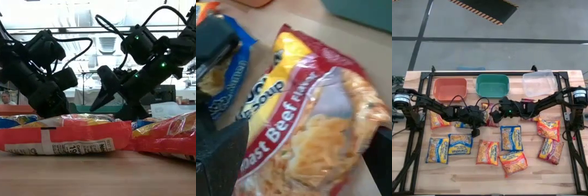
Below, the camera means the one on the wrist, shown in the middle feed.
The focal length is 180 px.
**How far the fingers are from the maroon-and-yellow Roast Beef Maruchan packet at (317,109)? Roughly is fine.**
about 2cm

